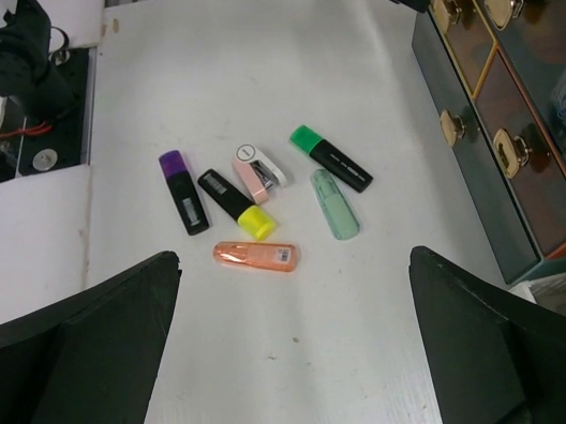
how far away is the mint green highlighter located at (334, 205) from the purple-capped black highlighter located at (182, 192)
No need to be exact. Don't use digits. sixteen centimetres
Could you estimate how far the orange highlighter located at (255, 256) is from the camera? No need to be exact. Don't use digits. forty-two centimetres
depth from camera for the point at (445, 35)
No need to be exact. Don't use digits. forty-two centimetres
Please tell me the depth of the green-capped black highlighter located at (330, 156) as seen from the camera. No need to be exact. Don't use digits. forty-six centimetres
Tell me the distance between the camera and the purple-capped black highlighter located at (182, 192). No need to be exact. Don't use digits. forty-six centimetres
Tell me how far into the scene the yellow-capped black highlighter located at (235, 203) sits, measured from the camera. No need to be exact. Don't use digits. forty-five centimetres
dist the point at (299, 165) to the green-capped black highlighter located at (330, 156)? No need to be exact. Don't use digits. four centimetres
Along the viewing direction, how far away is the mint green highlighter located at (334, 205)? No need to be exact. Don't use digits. forty-four centimetres
